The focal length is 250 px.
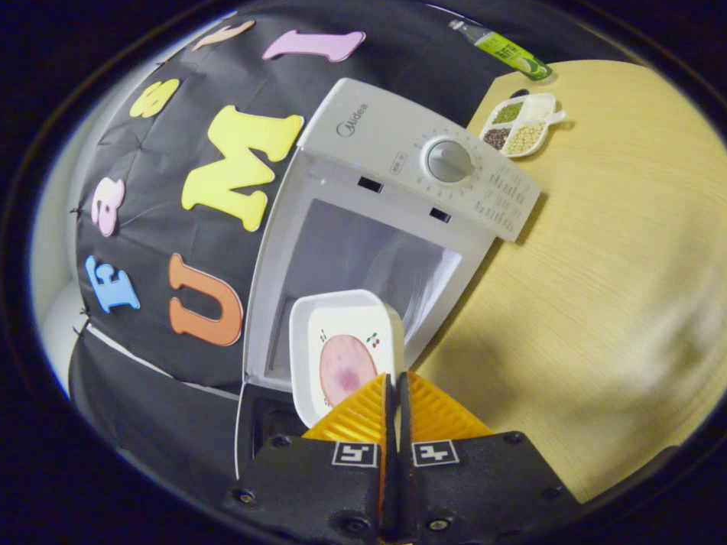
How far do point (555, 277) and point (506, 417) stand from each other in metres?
0.165

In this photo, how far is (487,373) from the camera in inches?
8.67

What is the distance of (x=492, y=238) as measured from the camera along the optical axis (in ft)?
0.833

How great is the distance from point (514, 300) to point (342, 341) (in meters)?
0.182

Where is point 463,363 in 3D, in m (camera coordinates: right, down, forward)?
(0.120, 0.126, 0.261)

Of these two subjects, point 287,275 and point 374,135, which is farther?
point 287,275

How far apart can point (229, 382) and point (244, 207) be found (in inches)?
29.52

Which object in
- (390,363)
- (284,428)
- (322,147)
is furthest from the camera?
(284,428)

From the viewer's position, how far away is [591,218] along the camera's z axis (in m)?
0.148

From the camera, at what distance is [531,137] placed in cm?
22.1

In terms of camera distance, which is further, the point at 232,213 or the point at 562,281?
the point at 232,213

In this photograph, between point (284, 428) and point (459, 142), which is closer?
point (459, 142)

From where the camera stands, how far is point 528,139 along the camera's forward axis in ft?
0.743

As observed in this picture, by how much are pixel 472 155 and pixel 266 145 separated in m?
0.543

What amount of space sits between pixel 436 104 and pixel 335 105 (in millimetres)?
528

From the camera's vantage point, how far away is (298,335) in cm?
24.0

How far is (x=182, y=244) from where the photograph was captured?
0.551 metres

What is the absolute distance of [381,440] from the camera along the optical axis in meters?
0.072

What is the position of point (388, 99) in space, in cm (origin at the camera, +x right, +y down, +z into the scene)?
(1.5, -15.3, 14.4)

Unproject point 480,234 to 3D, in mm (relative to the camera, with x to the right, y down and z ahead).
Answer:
(130, -50, 249)

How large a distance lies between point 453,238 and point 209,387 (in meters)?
1.110

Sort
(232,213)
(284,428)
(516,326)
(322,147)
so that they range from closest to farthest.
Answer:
(322,147) < (516,326) < (284,428) < (232,213)

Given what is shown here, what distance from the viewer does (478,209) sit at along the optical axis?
0.650ft
